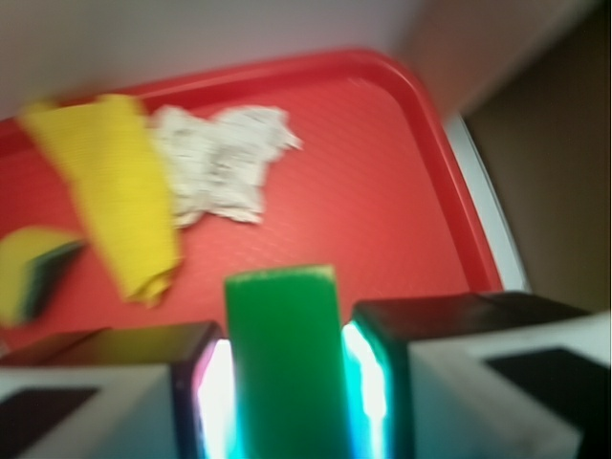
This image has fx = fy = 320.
Q: What is the distance between the camera and the spot at x=178, y=317?
1: 21.1 cm
2: 14.8 cm
A: 1
Q: i need the depth for the spot at x=302, y=131
1: 24.7 cm
2: 40.6 cm
A: 1
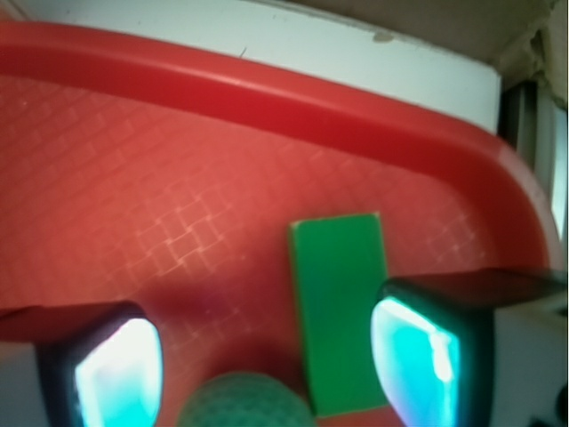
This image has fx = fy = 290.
Q: What is the distance between the camera and the spot at x=76, y=102?
1: 3.4 cm
2: 10.4 cm
3: 6.0 cm
A: 2
Q: i need the depth for the spot at x=456, y=100
1: 10.9 cm
2: 16.1 cm
3: 7.4 cm
4: 5.0 cm
A: 1
